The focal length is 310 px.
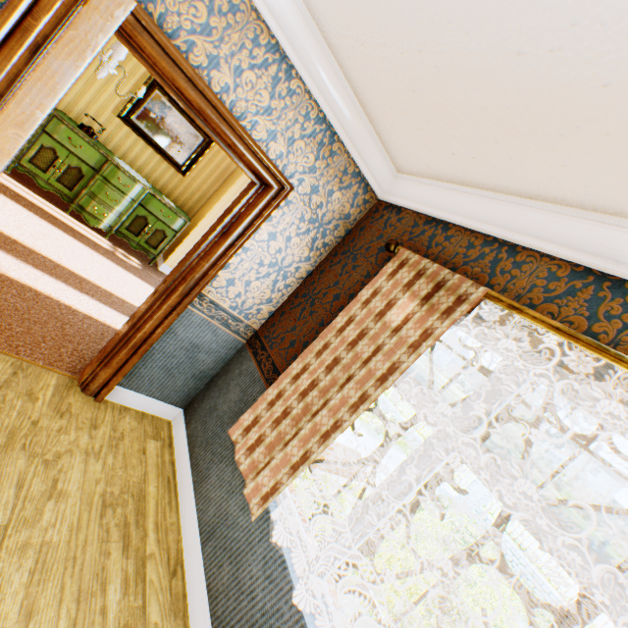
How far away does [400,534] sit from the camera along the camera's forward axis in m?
6.11

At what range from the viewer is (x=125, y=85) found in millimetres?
5457

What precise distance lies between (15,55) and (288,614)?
10.4 feet

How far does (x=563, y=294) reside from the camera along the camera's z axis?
1569mm

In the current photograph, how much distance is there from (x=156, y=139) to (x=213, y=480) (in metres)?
6.23

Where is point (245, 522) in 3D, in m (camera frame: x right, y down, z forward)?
(-0.44, 1.34, 2.02)

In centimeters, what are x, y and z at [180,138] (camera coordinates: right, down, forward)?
(-261, -342, 612)

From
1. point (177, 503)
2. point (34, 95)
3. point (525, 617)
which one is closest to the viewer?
point (34, 95)

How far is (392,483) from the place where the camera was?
5.58 feet

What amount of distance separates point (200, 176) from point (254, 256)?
492 centimetres

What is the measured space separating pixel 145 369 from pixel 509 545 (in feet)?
48.2

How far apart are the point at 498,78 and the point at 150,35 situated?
6.16 feet

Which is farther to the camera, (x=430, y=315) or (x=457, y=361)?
(x=457, y=361)

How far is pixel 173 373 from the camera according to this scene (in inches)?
115

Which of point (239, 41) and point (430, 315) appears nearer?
point (430, 315)

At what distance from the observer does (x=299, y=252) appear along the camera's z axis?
2887 mm

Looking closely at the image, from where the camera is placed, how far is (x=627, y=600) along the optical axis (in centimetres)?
106

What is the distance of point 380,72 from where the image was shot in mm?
1915

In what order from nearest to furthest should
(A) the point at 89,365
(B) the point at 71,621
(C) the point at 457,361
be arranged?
(B) the point at 71,621, (A) the point at 89,365, (C) the point at 457,361

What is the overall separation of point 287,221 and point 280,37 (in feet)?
3.92

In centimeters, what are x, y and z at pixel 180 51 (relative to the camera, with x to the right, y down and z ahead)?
(-81, -159, 190)

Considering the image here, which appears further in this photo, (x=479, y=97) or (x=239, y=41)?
(x=239, y=41)

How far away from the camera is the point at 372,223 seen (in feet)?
9.32
